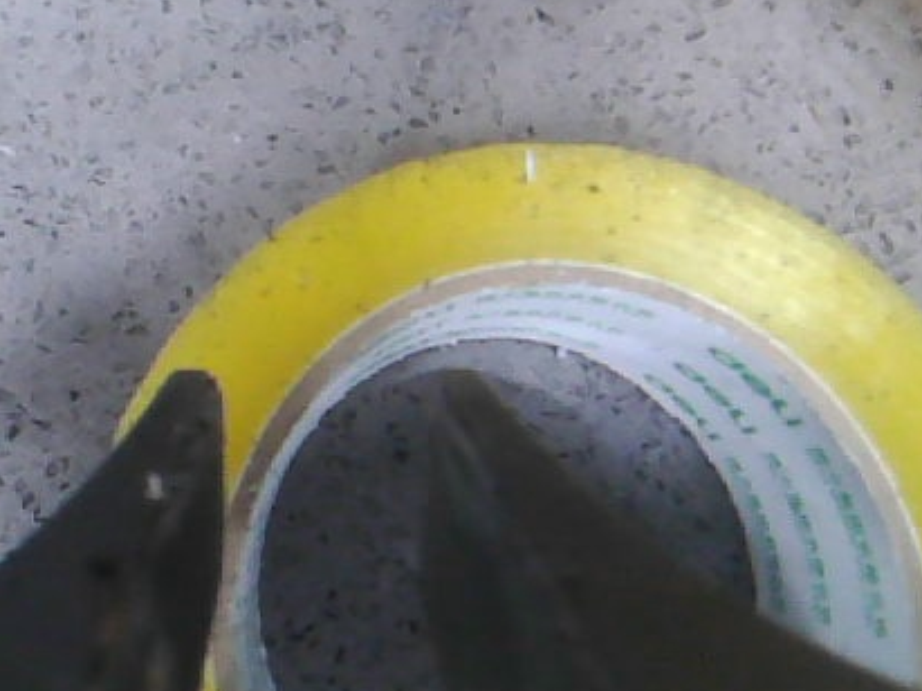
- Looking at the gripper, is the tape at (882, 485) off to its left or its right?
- Right.
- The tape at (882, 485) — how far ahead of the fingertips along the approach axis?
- Approx. 0.4 in.
